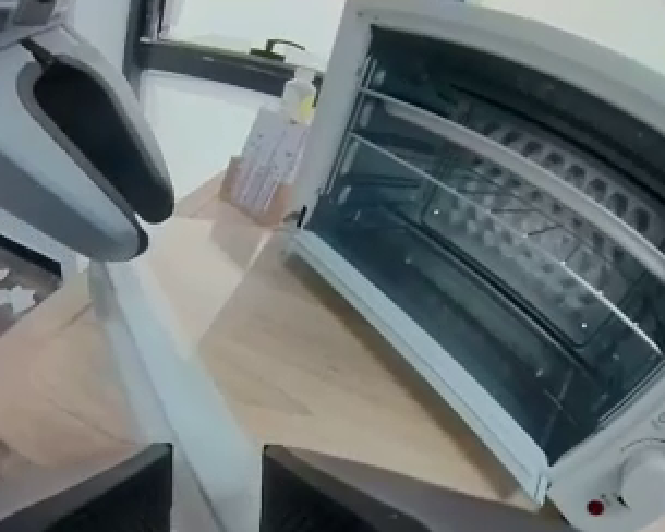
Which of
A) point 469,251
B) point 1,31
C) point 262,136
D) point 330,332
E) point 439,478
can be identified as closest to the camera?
point 1,31

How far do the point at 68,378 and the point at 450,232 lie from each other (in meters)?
0.503

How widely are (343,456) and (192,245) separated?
9.64 inches

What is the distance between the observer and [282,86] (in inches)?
37.65

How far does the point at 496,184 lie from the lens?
0.451m

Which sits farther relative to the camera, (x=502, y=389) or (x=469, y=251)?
(x=469, y=251)

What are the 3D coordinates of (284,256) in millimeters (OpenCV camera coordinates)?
(-52, -11, 367)

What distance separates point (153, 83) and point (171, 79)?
7.1 cm

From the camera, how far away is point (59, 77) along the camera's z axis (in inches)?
4.09

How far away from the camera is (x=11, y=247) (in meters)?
0.987

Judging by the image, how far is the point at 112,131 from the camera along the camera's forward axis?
12.9 cm

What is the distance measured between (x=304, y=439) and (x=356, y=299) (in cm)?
14.6

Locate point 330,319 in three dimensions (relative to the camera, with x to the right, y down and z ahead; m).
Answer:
(-0.001, 0.049, 0.306)

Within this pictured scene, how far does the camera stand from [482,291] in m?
0.455

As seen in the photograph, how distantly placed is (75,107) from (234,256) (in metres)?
0.225

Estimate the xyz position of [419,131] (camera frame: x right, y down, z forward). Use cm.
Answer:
(11.1, -16.1, 40.5)

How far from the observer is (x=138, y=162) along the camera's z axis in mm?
136

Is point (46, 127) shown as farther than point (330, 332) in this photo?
No

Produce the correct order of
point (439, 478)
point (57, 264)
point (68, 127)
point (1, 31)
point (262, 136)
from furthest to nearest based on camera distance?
point (57, 264) → point (262, 136) → point (439, 478) → point (68, 127) → point (1, 31)

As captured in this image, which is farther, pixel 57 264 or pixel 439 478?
pixel 57 264

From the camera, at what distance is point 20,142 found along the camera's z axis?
72 mm

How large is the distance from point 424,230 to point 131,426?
473mm

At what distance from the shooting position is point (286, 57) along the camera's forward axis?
96.1 centimetres
